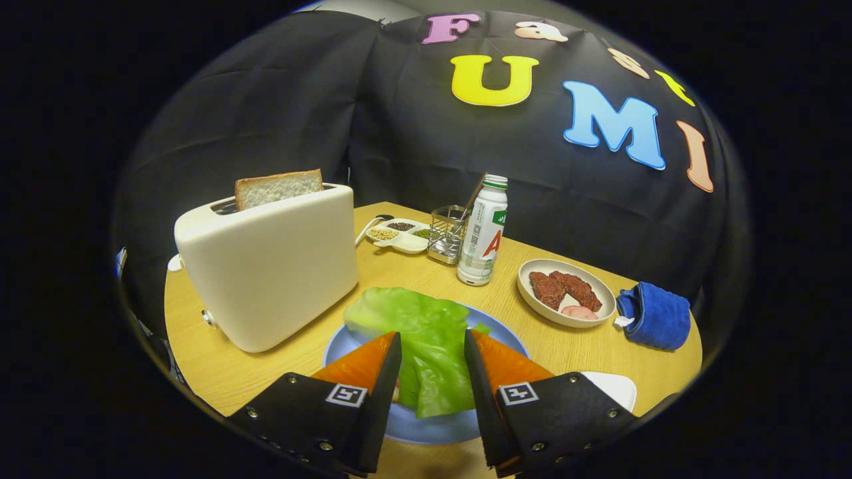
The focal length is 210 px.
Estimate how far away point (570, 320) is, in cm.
23.7
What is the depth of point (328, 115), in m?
0.634
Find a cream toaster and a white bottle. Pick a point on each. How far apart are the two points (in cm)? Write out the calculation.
Cream toaster: pixel (266, 272), depth ~ 15.1 cm
White bottle: pixel (482, 229), depth ~ 31.8 cm
Offset in the image plane ~ 23.5 cm
Depth offset = 31.8 - 15.1 = 16.7 cm
Straight-line distance = sqrt(offset in the image plane**2 + depth offset**2) = sqrt(23.5**2 + 16.7**2) = 28.8 cm
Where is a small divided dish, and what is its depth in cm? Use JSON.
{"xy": [399, 238], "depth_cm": 47.1}
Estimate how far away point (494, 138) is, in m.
0.549
